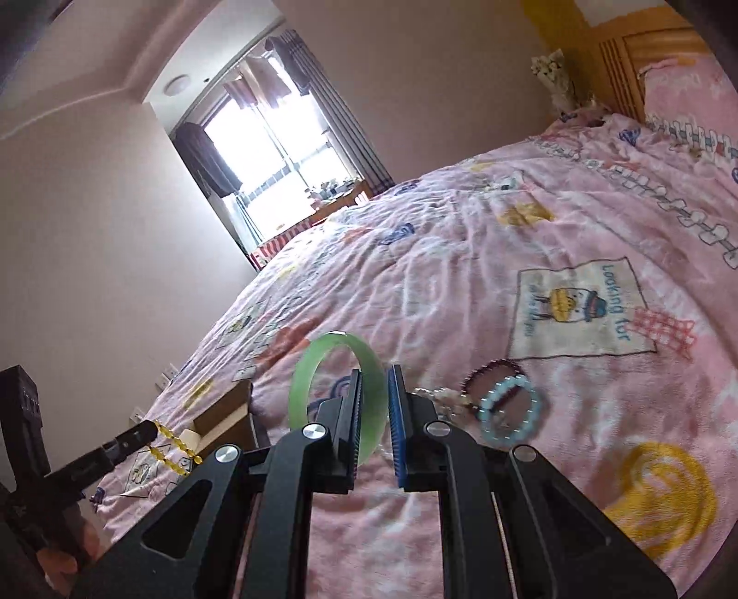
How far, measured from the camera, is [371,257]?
0.755 m

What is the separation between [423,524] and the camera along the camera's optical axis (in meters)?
0.196

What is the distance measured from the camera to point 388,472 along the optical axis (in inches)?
10.41

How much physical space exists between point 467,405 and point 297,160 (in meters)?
2.996

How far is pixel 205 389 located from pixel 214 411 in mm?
178

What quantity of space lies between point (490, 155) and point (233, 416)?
1.312m

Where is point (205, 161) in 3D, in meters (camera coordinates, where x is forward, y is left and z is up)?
(2.140, 1.609, 1.375)

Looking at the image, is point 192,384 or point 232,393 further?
point 192,384

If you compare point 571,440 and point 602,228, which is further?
point 602,228

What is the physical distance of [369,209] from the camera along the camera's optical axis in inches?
47.98

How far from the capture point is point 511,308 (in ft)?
1.151

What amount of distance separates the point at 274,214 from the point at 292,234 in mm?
964

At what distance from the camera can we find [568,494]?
0.152 feet

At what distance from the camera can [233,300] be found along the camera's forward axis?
82.14 inches

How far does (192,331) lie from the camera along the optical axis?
5.528ft

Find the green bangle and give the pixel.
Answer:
(339, 396)

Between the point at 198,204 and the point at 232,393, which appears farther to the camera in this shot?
the point at 198,204

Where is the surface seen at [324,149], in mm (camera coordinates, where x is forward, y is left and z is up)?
(2514, 472, 1538)
